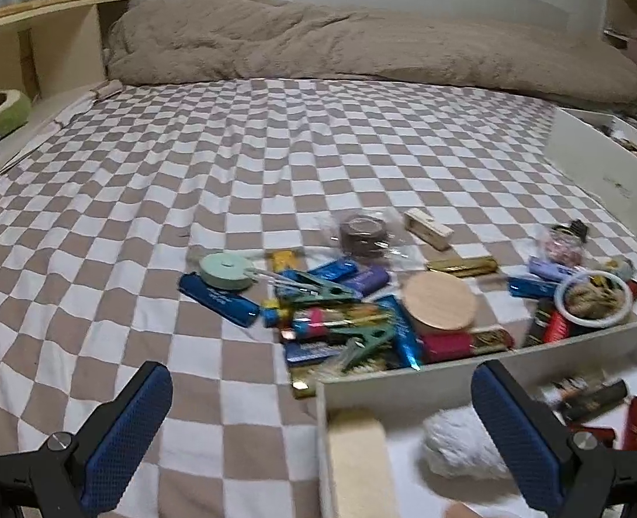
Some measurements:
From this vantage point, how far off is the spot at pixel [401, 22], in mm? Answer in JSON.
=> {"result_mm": 920}
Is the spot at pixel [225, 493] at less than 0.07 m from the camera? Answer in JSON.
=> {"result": false}
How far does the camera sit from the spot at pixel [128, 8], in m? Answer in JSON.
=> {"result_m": 0.852}
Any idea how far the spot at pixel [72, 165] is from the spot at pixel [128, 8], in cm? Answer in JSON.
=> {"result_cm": 80.8}
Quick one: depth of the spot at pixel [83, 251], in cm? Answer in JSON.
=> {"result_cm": 32.5}
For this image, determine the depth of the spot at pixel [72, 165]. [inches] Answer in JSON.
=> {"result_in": 18.7}
